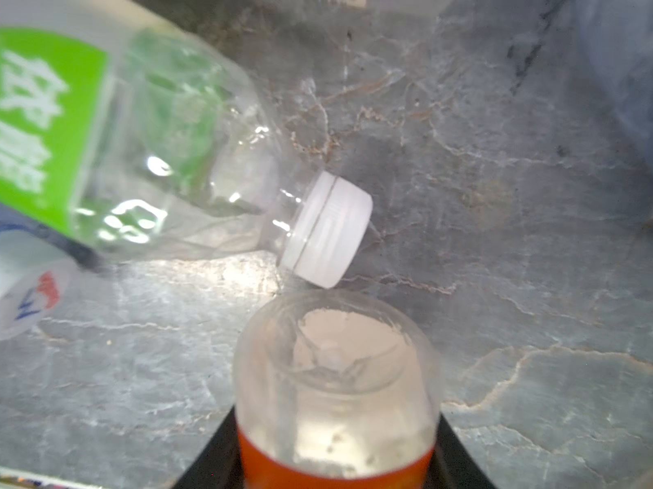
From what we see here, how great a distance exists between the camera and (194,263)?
124mm

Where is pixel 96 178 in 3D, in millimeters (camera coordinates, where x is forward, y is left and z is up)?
(61, 51, 14)

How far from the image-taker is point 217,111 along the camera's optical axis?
0.064 meters

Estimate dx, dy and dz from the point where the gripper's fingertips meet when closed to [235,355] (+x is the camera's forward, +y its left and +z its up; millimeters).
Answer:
(37, 44, -2)

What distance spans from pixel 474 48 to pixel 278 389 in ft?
0.422

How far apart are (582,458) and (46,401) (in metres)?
0.278

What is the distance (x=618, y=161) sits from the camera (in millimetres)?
109

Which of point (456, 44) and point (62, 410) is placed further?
point (62, 410)

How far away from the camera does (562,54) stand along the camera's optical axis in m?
0.100

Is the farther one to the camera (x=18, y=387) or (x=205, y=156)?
(x=18, y=387)

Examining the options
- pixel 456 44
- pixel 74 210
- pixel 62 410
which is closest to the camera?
pixel 74 210

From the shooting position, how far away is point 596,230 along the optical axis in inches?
4.57

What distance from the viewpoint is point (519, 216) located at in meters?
0.115

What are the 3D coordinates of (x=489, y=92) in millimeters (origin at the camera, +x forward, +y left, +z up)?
(104, -64, 56)

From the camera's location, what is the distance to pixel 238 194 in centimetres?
6.9

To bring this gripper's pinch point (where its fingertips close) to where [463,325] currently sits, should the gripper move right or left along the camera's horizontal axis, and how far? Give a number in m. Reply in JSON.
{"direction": "right", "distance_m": 0.063}

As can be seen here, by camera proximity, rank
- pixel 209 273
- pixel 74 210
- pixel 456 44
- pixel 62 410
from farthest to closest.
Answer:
pixel 62 410, pixel 209 273, pixel 456 44, pixel 74 210

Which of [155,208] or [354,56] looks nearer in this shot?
[155,208]

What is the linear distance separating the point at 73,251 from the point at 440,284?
0.164 metres

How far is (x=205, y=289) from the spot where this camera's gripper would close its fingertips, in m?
0.070

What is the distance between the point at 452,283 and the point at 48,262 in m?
0.155

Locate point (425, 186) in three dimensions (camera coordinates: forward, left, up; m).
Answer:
(0.113, -0.042, 0.023)

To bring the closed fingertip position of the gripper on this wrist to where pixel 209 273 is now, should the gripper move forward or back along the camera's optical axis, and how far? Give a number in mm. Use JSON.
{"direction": "forward", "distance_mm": 29}

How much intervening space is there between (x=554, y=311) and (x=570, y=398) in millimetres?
47

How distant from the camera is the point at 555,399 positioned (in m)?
0.137

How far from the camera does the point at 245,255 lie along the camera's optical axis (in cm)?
12.3

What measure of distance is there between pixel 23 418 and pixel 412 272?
0.208 m
